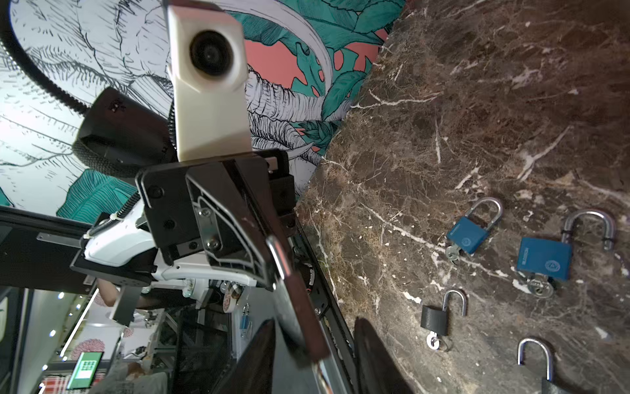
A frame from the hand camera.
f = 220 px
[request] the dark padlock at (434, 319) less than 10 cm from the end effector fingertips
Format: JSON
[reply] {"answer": false}
